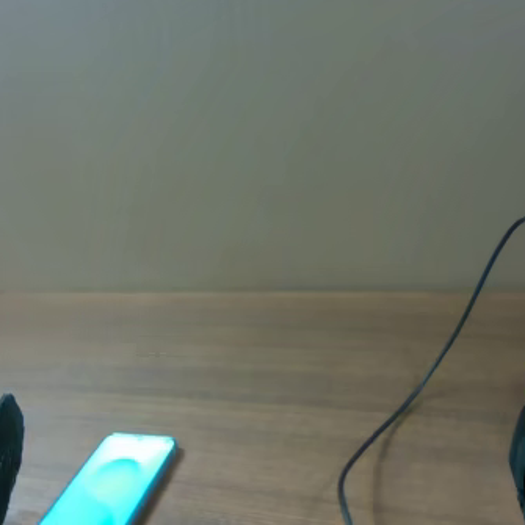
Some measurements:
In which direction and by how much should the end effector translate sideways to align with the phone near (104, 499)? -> left 12.1 centimetres
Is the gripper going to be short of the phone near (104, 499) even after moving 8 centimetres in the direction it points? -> yes
